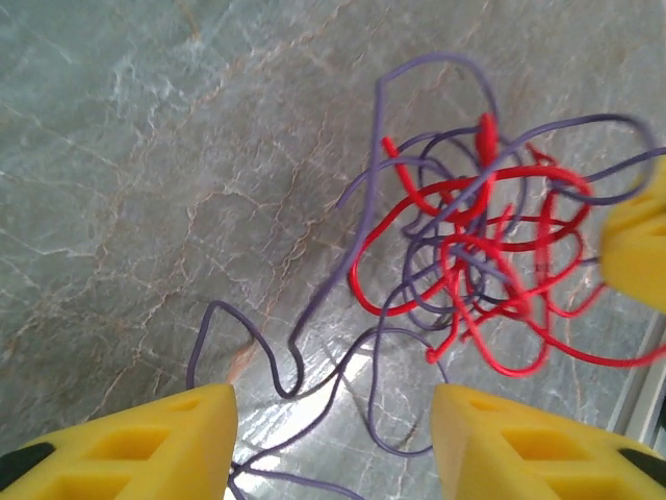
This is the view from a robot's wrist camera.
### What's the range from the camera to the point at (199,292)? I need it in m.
0.130 m

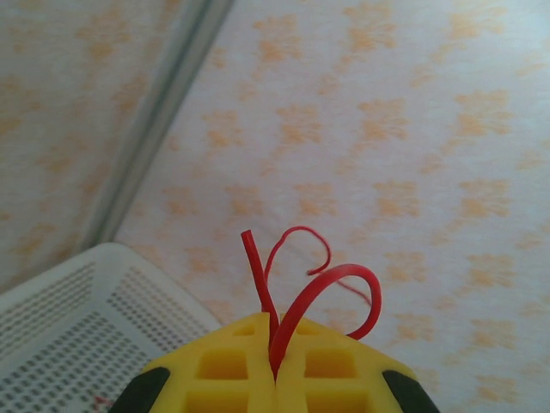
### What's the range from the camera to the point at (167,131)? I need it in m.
0.433 m

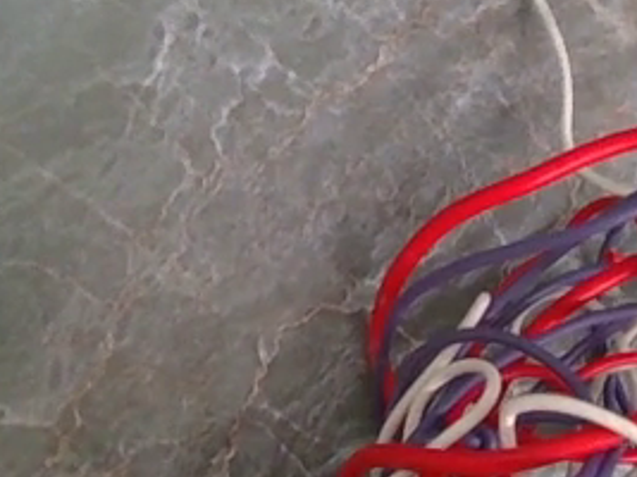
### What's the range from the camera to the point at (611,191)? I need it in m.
0.160 m

